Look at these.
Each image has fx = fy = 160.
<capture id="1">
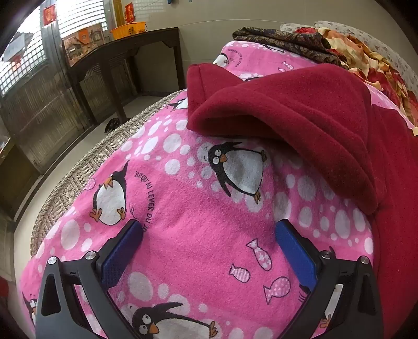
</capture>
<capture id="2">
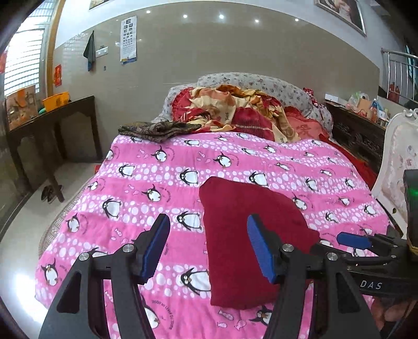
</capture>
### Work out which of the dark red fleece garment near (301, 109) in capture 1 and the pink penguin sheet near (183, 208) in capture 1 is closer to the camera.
The closer one is the dark red fleece garment.

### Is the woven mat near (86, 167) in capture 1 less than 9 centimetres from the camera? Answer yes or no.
no

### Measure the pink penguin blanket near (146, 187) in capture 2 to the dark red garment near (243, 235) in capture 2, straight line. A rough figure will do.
Close to 27 centimetres.

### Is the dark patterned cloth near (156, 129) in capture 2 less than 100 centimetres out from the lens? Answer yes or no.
yes

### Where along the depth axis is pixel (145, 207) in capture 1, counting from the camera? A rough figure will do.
Depth: 11 centimetres.

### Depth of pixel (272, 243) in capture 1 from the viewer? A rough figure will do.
It's 9 centimetres away.

